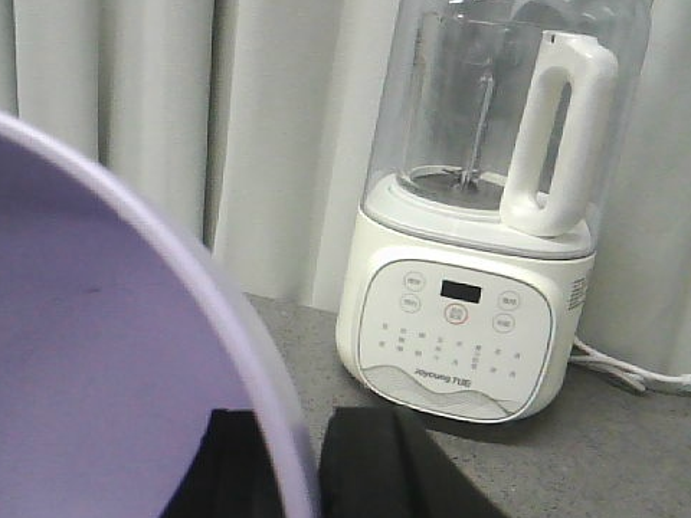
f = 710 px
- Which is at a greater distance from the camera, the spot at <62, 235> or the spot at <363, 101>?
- The spot at <363, 101>
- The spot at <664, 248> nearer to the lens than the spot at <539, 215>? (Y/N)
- N
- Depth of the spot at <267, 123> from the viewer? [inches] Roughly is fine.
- About 29 in
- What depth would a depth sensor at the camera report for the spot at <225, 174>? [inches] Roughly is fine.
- About 30 in
